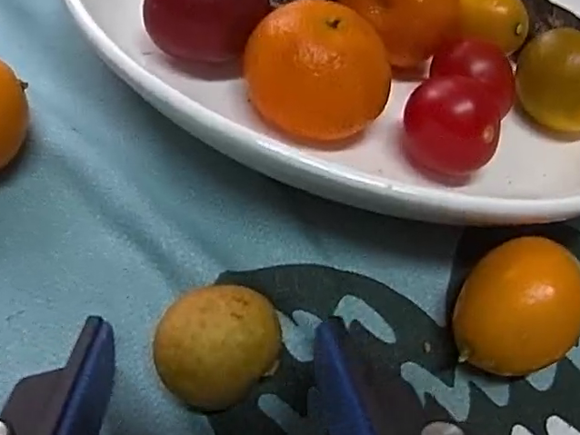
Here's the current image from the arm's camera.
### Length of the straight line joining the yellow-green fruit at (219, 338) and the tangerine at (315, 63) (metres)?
0.079 metres

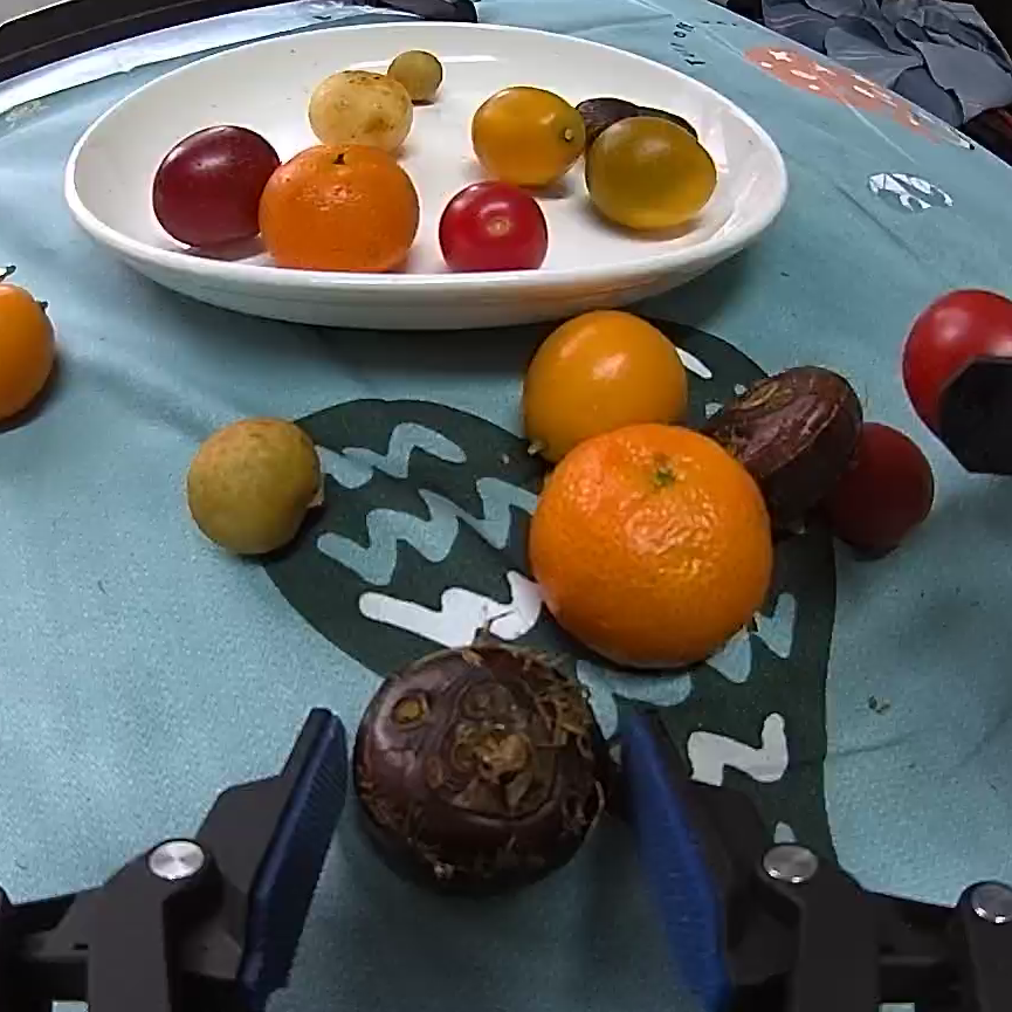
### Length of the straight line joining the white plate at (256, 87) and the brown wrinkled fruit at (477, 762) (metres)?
0.313 metres

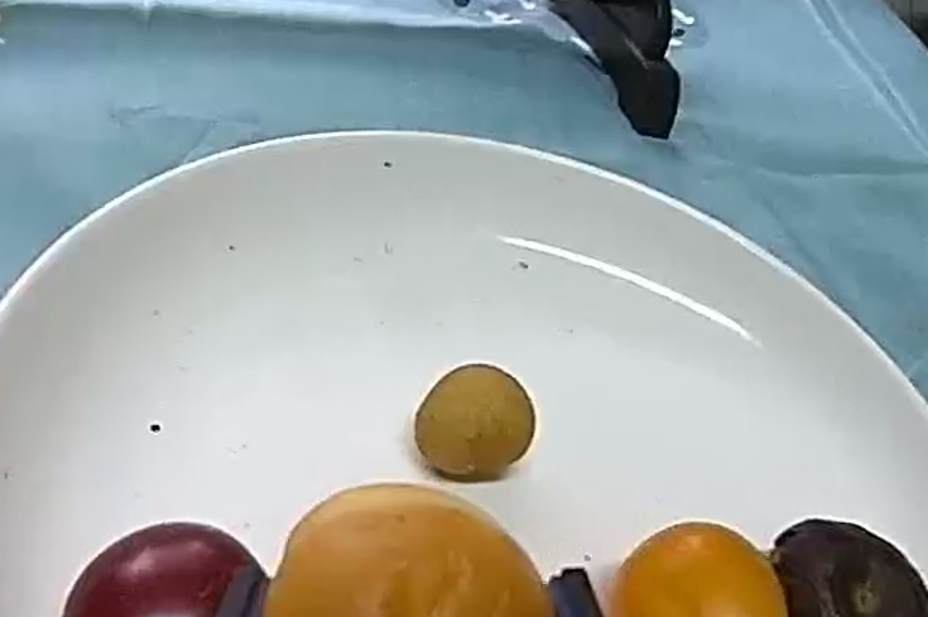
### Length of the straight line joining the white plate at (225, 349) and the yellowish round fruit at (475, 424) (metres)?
0.067 metres

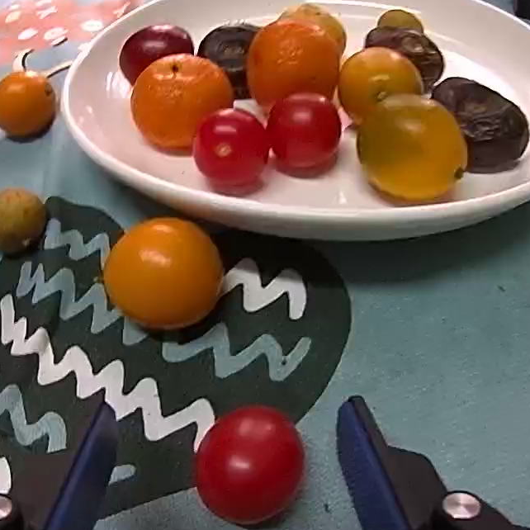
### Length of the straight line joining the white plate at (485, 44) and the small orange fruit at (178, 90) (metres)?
0.188 metres

